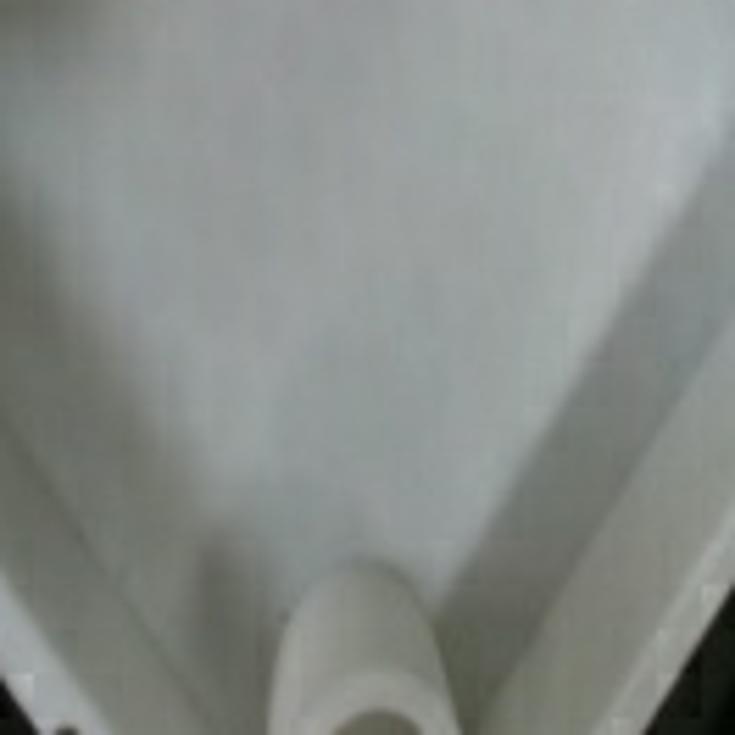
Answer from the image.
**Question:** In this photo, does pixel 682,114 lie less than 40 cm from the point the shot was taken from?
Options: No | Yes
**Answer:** Yes

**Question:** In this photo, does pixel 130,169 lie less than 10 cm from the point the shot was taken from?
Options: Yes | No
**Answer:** No

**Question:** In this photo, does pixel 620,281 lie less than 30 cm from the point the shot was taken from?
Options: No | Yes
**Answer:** Yes

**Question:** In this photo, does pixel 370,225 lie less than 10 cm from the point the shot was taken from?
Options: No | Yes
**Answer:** No

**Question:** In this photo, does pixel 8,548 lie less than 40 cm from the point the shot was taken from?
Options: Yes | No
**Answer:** Yes

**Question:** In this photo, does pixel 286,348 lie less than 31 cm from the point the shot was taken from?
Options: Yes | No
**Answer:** Yes

